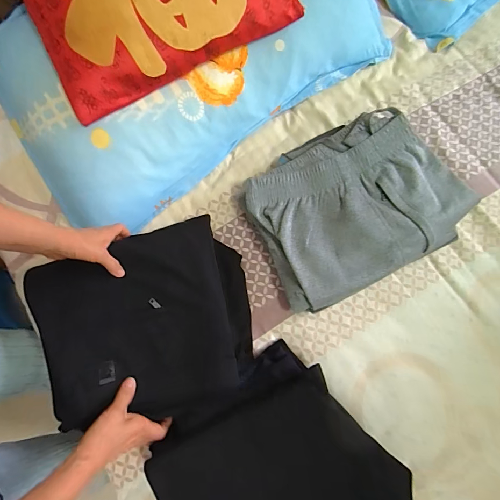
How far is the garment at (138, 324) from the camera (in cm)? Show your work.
Edges: (42, 349), (248, 297)
Actual size ≈ 33.2 cm
Apparent size = √((248 − 42)² + (349 − 297)²) = 212 px
Focal length ≈ 330 px
Distance = focal length × actual size / apparent size = 330 × 33.2 / 212 = 51.7 cm
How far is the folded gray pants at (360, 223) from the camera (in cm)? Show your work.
Edges: (281, 285), (468, 186)
Actual size ≈ 34.8 cm
Apparent size = √((468 − 281)² + (285 − 186)²) = 212 px
Distance = focal length × actual size / apparent size = 330 × 34.8 / 212 = 54.2 cm
